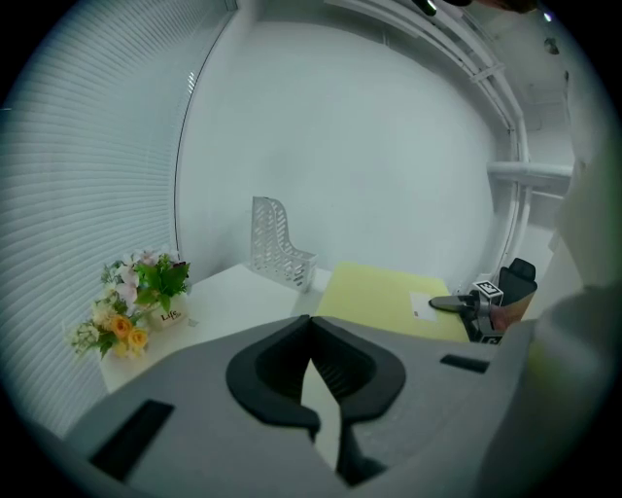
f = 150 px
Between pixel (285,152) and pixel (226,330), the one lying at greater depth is pixel (285,152).
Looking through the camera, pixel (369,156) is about 0.789 meters away.
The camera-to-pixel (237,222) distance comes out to 0.879 meters.
